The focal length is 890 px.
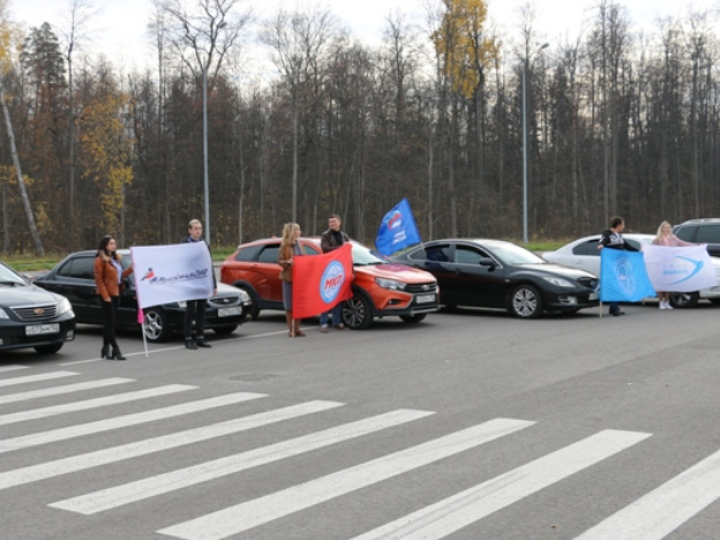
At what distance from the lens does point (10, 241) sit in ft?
186

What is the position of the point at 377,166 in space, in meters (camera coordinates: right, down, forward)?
(1.18, -6.87, 59.35)

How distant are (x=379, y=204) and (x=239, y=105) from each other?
11526 millimetres

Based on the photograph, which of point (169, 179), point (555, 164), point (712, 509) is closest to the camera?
point (712, 509)

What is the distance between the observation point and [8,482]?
6.16m

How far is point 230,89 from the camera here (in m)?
56.0

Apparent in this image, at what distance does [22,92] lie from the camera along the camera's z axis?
52.1 meters

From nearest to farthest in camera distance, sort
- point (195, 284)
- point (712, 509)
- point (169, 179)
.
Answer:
point (712, 509) < point (195, 284) < point (169, 179)

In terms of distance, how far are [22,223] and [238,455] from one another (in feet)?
176

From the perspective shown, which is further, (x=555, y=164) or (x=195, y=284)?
(x=555, y=164)

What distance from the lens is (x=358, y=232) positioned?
61.1 metres

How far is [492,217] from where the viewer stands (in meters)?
58.8

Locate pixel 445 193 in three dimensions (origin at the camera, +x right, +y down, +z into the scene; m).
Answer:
(5.57, -4.98, 58.01)

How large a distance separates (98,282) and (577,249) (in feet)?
38.5

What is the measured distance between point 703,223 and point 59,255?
31.2 m

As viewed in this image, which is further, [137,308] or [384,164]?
[384,164]

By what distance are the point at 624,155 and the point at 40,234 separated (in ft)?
143

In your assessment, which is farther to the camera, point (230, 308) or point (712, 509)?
point (230, 308)

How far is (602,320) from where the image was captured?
56.1 ft

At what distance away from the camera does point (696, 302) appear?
19381 millimetres

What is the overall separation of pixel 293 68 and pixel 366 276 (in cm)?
4184

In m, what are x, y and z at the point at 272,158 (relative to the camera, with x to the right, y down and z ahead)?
(-5.88, -7.51, 59.97)

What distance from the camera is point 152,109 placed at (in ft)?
185
